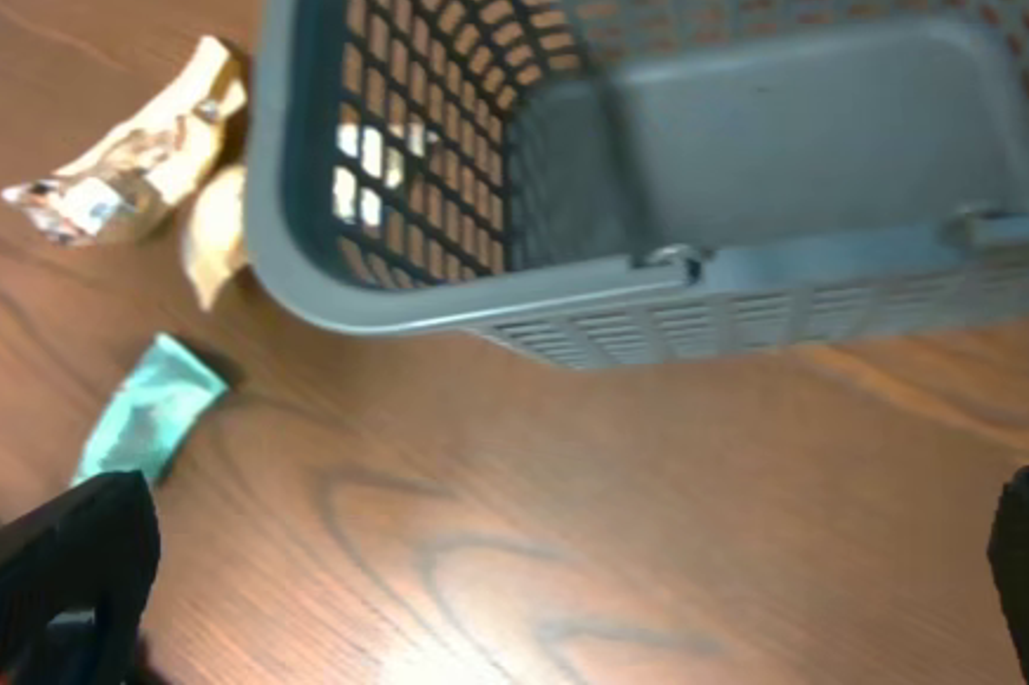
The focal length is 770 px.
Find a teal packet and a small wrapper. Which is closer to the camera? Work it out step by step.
Teal packet: pixel (171, 388), depth ≈ 55.8 cm
Small wrapper: pixel (112, 192), depth ≈ 62.1 cm
Compare the depths: 55.8 < 62.1
Closer to the camera: teal packet
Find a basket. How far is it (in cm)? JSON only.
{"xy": [721, 93], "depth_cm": 56.6}
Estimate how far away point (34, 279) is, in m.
0.669
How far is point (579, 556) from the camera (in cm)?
49.4
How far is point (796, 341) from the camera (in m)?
0.481
